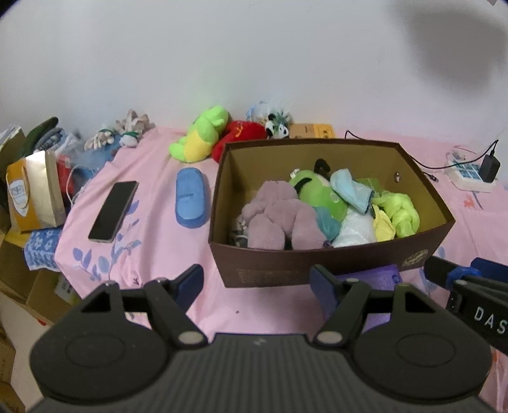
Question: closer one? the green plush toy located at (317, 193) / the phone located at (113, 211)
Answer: The green plush toy, by the look of it.

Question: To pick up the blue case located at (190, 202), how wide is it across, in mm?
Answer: 56 millimetres or so.

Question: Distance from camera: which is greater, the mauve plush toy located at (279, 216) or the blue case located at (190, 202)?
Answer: It would be the blue case.

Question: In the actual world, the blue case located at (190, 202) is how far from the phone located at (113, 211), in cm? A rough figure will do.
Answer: I get 20 centimetres.

